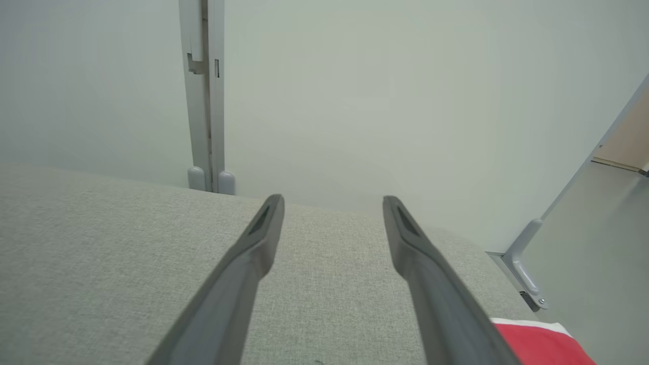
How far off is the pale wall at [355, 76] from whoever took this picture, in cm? 53.7 centimetres
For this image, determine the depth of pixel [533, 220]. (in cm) 76.6 centimetres
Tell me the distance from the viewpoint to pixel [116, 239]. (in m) 0.255 metres
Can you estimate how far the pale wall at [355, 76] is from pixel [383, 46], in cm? 7.9 centimetres
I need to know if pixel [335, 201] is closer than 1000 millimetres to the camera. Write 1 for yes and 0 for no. 1
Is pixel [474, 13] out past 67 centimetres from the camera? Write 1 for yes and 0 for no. 0
